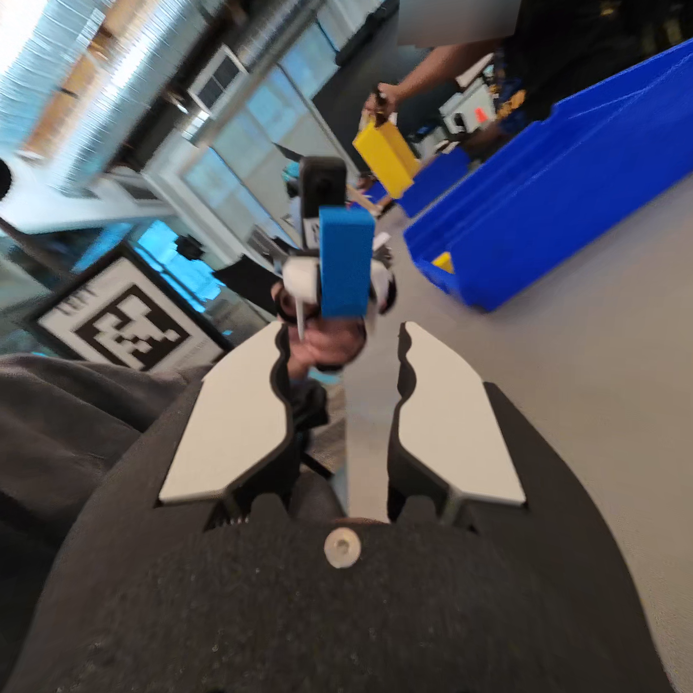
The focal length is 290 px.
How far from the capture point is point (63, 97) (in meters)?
2.60

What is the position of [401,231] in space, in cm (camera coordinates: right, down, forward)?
(21.6, -44.7, 113.4)

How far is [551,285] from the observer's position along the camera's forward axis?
312 millimetres

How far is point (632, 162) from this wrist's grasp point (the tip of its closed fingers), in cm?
35.0

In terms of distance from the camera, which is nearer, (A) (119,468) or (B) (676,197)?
(A) (119,468)

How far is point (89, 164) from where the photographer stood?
113.63 inches

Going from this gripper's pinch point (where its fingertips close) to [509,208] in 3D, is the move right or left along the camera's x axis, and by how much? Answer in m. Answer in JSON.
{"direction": "right", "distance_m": 0.161}

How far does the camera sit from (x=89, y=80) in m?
2.58

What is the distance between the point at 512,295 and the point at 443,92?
3718 mm

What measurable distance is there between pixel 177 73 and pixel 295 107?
1.42 meters

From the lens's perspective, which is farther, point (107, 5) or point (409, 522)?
point (107, 5)

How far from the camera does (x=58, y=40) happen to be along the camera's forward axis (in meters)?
1.92

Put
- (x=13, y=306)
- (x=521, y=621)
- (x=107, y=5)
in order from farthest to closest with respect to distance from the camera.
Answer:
(x=13, y=306)
(x=107, y=5)
(x=521, y=621)

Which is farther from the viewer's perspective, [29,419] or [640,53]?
[640,53]

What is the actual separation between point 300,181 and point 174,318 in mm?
495

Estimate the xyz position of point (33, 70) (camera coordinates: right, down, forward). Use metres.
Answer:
(-2.104, -1.854, 1.956)

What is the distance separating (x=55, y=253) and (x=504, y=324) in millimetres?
4596

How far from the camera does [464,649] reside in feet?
0.13

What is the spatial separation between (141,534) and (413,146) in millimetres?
4071

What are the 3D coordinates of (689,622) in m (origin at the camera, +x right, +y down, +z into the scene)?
(0.137, 0.110, 0.116)

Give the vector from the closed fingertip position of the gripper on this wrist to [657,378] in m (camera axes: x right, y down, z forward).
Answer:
(0.198, 0.030, 0.042)

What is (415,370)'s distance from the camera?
96 millimetres

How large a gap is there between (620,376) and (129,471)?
27.2cm

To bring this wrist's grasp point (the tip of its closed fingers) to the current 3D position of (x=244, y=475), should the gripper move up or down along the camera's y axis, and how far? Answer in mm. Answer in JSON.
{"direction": "down", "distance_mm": 38}

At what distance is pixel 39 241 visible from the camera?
9.997ft

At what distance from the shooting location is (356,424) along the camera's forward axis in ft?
1.19

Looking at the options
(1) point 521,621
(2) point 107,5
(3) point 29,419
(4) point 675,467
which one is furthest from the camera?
(2) point 107,5
